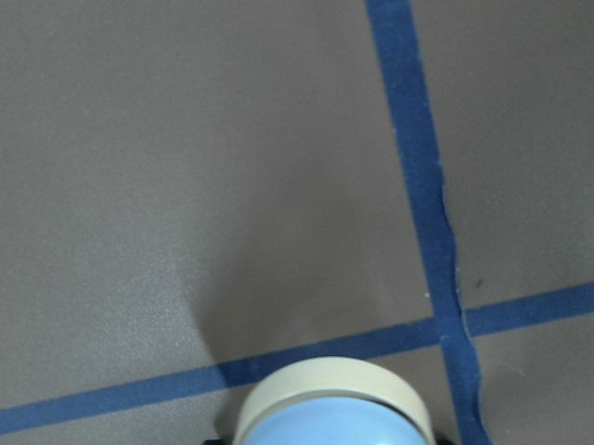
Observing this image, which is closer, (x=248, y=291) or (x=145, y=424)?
(x=248, y=291)

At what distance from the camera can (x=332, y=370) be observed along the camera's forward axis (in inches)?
5.03

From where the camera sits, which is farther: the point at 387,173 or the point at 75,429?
the point at 75,429

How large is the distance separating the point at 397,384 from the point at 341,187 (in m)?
0.063

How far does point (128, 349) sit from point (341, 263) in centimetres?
8.2

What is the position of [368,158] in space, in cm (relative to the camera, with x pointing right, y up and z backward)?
(2.1, 1.9, -12.4)

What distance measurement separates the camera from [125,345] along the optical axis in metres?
0.152

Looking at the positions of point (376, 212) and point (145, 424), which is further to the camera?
point (145, 424)

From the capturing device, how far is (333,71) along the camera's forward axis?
118 millimetres

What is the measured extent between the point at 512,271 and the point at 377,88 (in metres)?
0.071

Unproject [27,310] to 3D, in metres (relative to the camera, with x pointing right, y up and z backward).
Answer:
(-0.094, -0.030, -0.149)

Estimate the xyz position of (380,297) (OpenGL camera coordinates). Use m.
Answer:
(0.027, -0.023, -0.140)

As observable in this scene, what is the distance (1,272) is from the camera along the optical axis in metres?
0.144

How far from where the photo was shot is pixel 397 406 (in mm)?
124

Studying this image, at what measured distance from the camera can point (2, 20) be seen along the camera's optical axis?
4.63 inches

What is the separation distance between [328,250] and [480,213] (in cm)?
4.7

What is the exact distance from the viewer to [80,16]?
4.61 inches

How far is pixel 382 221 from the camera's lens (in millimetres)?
130

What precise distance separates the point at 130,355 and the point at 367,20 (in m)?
0.132

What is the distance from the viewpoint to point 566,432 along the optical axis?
15.6 centimetres

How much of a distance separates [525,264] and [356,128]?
69 millimetres
